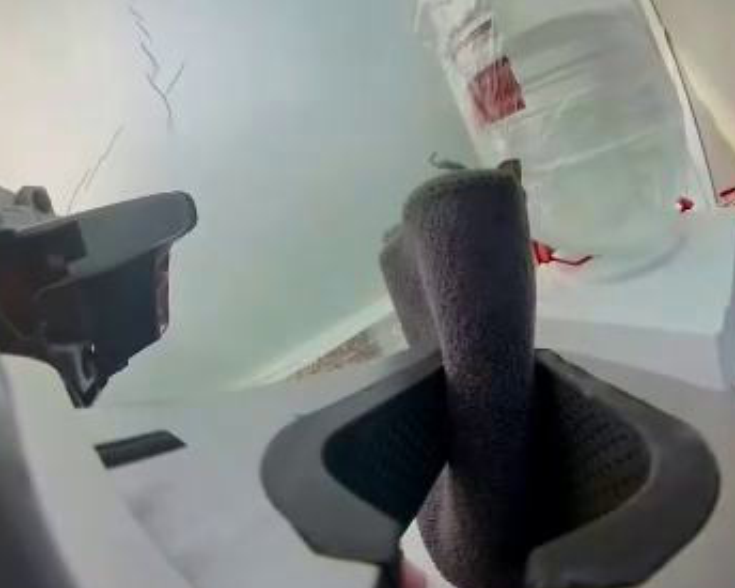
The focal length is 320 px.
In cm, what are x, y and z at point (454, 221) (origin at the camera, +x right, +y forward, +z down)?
(2.4, 8.9, -2.0)

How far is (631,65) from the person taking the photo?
16.9cm

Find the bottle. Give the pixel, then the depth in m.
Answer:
[545, 84], 0.219 m

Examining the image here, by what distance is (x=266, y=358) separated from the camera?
29.97 inches

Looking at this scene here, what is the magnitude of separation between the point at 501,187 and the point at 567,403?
0.215 feet

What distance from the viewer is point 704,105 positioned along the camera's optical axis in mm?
704

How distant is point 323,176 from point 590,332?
65.5cm

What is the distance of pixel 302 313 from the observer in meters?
0.776

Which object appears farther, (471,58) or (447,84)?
(447,84)

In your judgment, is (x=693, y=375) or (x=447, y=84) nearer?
(x=693, y=375)

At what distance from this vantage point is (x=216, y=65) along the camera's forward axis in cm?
64.7

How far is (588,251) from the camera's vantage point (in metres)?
0.317

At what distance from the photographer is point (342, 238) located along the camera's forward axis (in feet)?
2.577

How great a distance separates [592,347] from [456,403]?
0.964 feet

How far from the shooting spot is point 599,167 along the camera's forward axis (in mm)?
228

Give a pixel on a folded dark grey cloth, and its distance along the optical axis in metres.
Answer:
(475, 364), 0.093 metres

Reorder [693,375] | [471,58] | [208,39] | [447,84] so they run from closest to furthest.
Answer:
[693,375] → [471,58] → [208,39] → [447,84]

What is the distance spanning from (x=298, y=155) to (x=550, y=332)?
64.9 cm

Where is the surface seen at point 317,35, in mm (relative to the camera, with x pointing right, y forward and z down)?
(-179, 694, -630)
